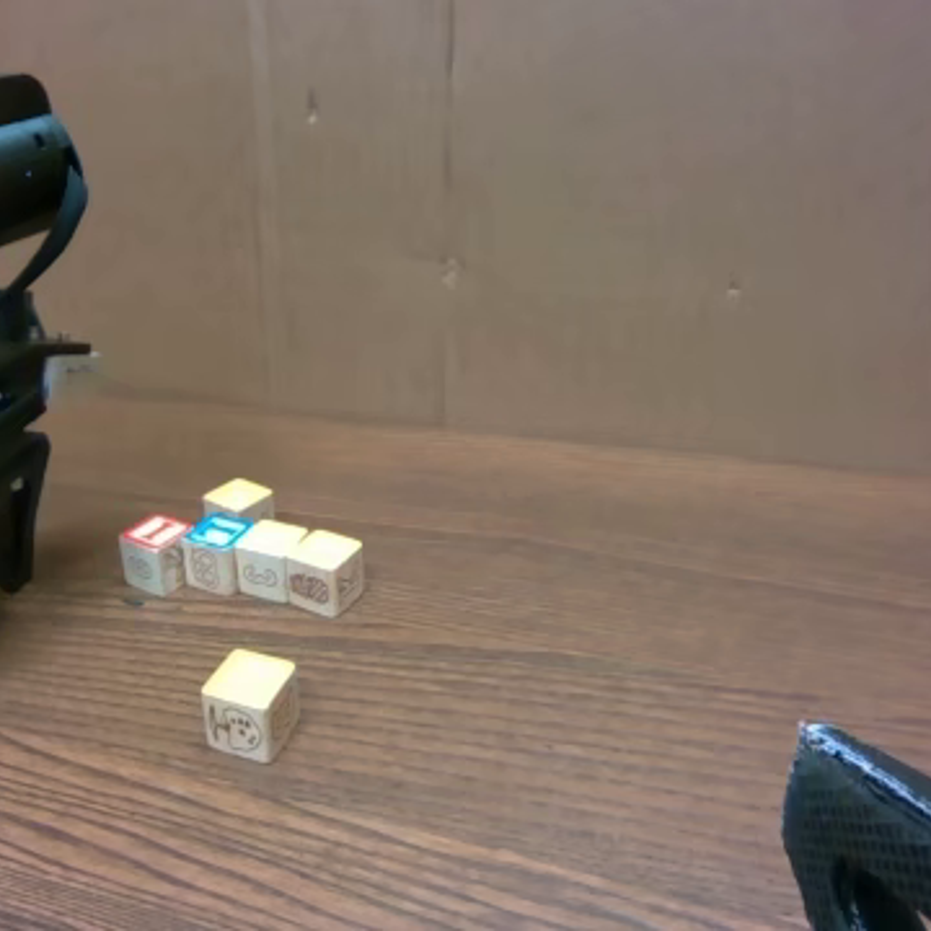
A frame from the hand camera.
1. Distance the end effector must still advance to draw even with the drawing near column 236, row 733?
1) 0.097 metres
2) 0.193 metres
2
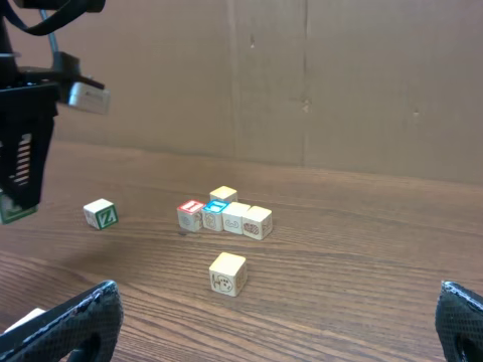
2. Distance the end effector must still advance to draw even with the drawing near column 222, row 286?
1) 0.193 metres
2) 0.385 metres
1
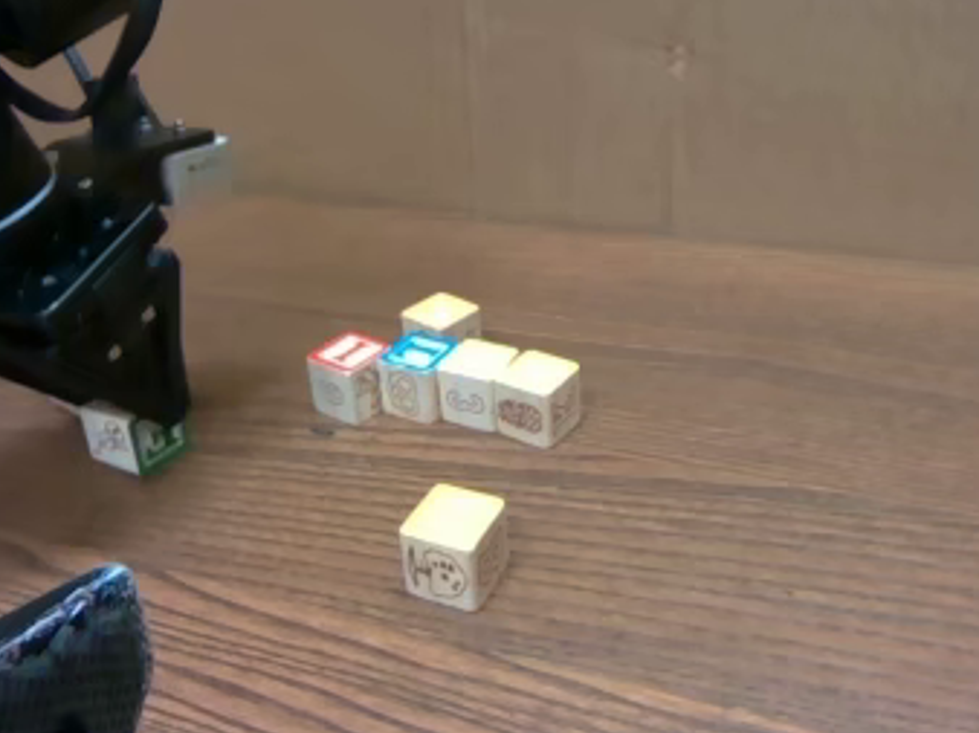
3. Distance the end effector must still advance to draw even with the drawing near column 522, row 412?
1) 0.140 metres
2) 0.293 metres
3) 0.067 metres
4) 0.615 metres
2
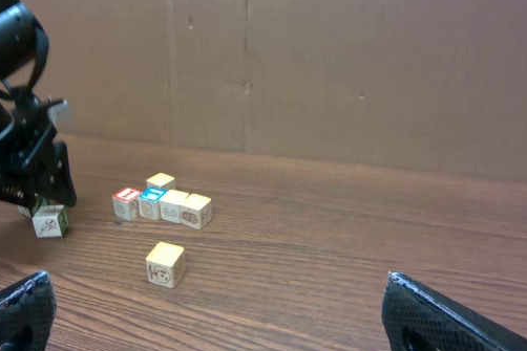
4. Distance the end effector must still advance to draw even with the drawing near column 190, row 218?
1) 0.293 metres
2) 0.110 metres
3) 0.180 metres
1
